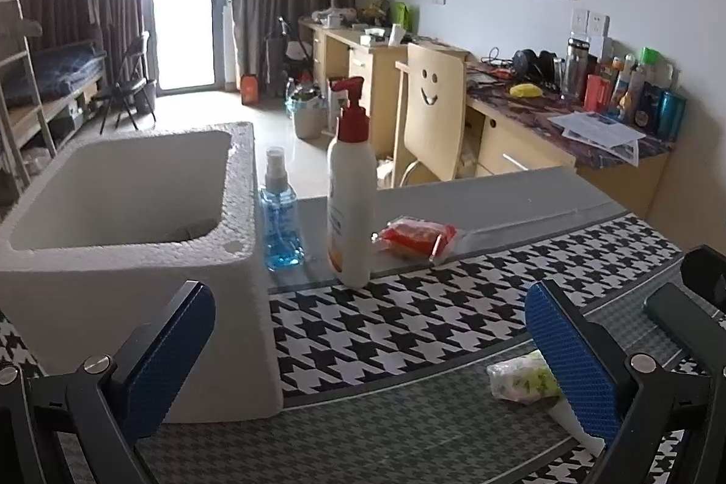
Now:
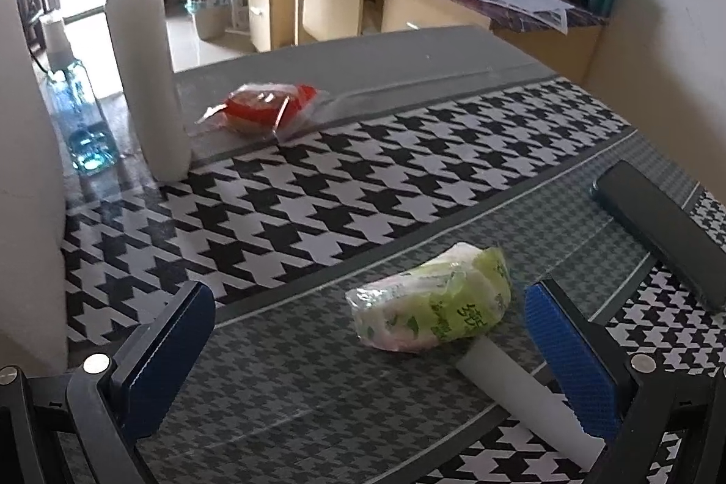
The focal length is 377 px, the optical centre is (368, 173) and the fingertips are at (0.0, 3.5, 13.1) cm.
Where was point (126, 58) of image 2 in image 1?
[349, 204]
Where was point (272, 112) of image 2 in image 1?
[428, 245]
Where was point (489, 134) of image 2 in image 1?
[574, 265]
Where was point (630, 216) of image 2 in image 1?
[669, 323]
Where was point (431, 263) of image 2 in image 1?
[537, 351]
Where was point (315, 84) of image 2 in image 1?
[453, 222]
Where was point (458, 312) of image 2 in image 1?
[553, 379]
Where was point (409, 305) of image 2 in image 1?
[526, 374]
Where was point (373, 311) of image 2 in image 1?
[505, 376]
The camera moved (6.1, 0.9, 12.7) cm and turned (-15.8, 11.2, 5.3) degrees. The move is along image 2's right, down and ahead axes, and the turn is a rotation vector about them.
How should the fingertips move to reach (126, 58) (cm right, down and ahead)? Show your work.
Match in image 1: (349, 204)
Lens distortion: too large to triangulate
Depth ≈ 17.8 cm
Right of the camera ≈ -14.1 cm
Down from the camera ≈ -6.7 cm
From the fingertips = (right, down, depth) − fingertips = (-14.1, -6.7, 17.8) − (0.0, 3.5, 13.1) = (-14.1, -10.2, 4.7) cm
Between the fingers? no
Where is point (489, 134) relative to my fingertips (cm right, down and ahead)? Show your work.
Match in image 1: (574, 265)
Lens distortion: too large to triangulate
Depth ≈ 32.3 cm
Right of the camera ≈ 10.8 cm
Down from the camera ≈ -3.5 cm
From the fingertips = (right, down, depth) − fingertips = (10.8, -3.5, 32.3) − (0.0, 3.5, 13.1) = (10.8, -7.0, 19.2) cm
Between the fingers? no
